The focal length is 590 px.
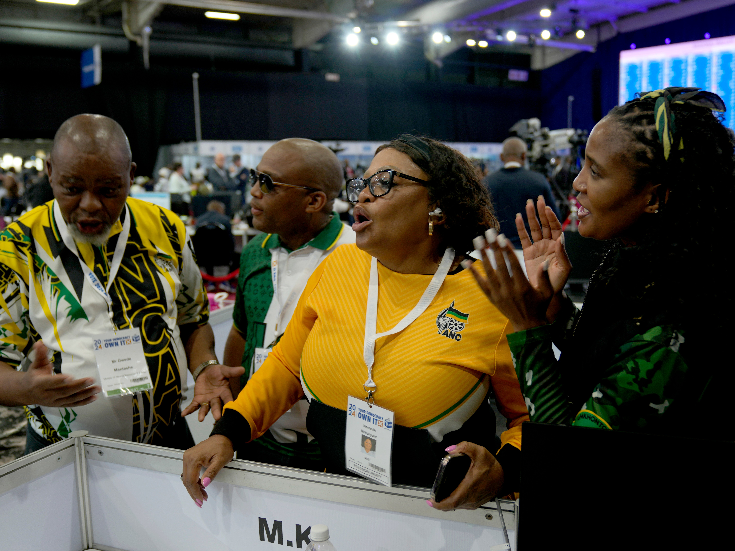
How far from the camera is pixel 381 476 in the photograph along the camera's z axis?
41.2 inches

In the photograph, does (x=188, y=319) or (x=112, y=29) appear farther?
(x=112, y=29)

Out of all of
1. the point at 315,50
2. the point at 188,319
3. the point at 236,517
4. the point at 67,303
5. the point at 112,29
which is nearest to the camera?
the point at 236,517

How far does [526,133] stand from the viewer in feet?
18.8

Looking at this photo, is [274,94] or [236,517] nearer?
[236,517]

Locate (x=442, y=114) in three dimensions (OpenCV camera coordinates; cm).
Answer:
(210, -452, 1640)

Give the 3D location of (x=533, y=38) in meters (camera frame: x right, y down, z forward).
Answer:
(3.76, -5.36, 13.22)

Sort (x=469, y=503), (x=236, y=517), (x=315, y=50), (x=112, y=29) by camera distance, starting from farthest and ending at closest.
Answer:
(x=315, y=50) > (x=112, y=29) > (x=236, y=517) > (x=469, y=503)

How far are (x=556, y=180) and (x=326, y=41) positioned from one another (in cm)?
977

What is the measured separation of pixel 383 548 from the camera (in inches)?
40.8

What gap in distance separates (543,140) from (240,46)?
9663mm

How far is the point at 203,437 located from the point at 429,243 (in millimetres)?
1787

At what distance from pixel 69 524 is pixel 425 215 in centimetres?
99

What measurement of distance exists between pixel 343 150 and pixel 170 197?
4.90m

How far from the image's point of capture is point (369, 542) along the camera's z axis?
1.04 meters

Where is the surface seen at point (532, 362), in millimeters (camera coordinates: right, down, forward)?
(251, 133, 892)

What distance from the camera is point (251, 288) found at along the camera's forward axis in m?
1.73

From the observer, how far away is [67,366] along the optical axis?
4.56 ft

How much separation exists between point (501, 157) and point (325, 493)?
3994 mm

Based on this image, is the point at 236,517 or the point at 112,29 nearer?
the point at 236,517

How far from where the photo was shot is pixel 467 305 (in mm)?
1141

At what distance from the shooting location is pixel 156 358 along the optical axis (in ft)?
4.89

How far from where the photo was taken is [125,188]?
147 cm
